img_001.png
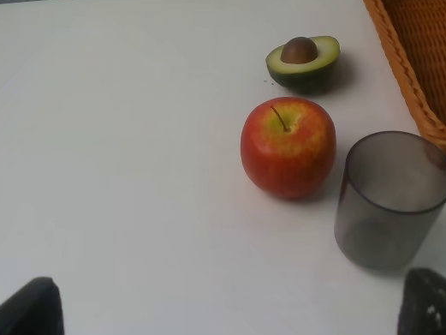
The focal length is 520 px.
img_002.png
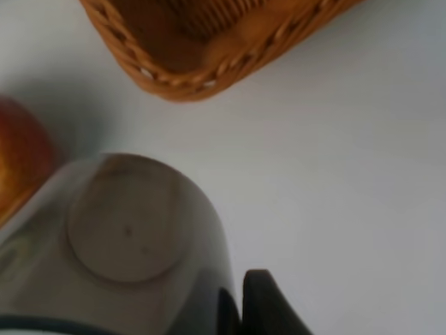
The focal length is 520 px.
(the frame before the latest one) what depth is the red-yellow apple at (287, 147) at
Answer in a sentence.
The depth is 40.0 centimeters.
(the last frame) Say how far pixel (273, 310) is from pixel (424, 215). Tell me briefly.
26.0 centimeters or so.
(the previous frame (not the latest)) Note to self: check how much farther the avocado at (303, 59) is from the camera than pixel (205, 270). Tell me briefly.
8.6 centimeters more distance.
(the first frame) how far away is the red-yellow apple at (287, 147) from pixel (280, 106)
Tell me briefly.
Roughly 4.1 centimeters.
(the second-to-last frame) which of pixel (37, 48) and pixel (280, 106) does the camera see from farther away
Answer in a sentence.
Pixel (37, 48) is the farther one.
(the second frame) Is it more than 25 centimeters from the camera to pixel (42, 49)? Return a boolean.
True
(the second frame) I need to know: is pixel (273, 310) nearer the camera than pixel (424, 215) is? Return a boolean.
True
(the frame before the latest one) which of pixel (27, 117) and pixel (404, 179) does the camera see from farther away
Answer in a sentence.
The more distant is pixel (27, 117).
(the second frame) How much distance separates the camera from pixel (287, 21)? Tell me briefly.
Looks like 24.6 centimeters.
